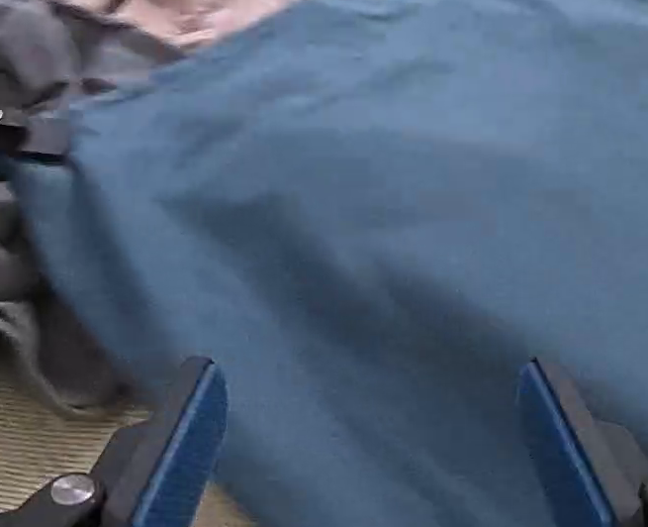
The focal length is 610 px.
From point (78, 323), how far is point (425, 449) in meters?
0.138

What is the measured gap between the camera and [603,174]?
0.234m

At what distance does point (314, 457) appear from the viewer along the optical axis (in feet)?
0.586

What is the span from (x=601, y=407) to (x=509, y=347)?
0.118 ft

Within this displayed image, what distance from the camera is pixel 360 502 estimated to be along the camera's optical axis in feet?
0.556

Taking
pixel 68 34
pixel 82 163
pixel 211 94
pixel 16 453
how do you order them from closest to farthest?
pixel 16 453, pixel 82 163, pixel 211 94, pixel 68 34

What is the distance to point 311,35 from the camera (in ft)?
0.984

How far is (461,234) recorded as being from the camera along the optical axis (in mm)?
214

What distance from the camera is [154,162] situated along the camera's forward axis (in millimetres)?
245

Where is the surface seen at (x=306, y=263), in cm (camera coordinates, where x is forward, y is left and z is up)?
(21.5, 0.6, 0.0)

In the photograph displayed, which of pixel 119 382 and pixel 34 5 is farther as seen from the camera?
pixel 34 5

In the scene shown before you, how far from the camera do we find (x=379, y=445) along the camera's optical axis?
7.08 inches

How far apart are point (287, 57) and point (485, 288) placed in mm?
157

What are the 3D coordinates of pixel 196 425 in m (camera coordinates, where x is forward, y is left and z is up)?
(0.098, 0.021, -0.027)

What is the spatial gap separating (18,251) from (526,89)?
0.243 meters

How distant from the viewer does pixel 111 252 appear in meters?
0.216

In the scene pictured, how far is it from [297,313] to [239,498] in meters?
0.065

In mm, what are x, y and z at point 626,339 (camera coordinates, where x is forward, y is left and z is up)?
(187, -101, -27)

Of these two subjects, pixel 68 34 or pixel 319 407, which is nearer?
pixel 319 407

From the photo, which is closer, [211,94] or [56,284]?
[56,284]

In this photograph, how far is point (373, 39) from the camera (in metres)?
0.296

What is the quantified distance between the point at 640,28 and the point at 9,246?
1.136 ft

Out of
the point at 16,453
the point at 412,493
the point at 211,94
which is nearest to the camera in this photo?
the point at 412,493
